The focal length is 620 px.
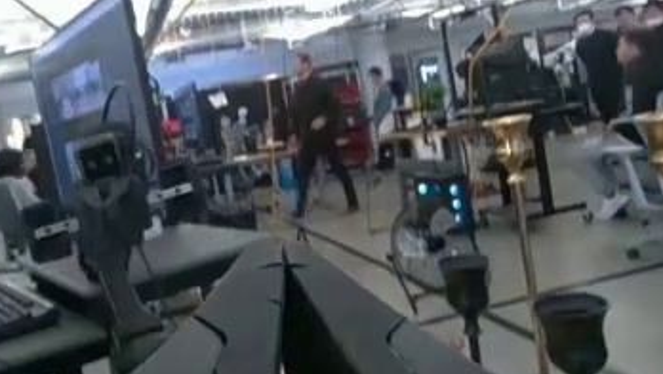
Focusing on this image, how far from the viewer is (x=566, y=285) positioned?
3.706 m

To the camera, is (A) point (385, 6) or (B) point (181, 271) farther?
(A) point (385, 6)

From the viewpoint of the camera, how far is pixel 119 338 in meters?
0.782

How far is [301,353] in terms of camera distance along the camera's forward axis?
0.087m

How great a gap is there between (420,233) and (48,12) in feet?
9.693

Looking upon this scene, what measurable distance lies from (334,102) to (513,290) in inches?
80.95

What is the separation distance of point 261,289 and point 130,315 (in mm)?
766

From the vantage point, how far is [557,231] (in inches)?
188.67

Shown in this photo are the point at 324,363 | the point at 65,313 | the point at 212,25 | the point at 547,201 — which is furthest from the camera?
the point at 547,201

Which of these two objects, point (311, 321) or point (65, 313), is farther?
point (65, 313)

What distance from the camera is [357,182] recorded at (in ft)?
16.929

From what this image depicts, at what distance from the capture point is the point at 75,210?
0.634m

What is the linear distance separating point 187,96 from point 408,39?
1.838 m

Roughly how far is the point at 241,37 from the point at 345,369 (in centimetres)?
491.4

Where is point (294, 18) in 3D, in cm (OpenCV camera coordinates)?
(-29.9, -133.1, 487.2)

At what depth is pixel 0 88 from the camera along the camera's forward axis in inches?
159.23

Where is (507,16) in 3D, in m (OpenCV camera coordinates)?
(1.390, -1.377, 5.238)

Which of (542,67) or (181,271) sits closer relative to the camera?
(181,271)

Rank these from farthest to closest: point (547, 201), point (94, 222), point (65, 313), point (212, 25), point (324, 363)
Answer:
1. point (547, 201)
2. point (212, 25)
3. point (65, 313)
4. point (94, 222)
5. point (324, 363)

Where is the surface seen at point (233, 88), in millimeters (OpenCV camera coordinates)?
(-775, -771, 4808)

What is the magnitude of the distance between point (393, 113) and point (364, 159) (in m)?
0.436

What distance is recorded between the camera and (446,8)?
5.159 m

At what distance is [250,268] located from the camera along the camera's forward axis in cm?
9.2
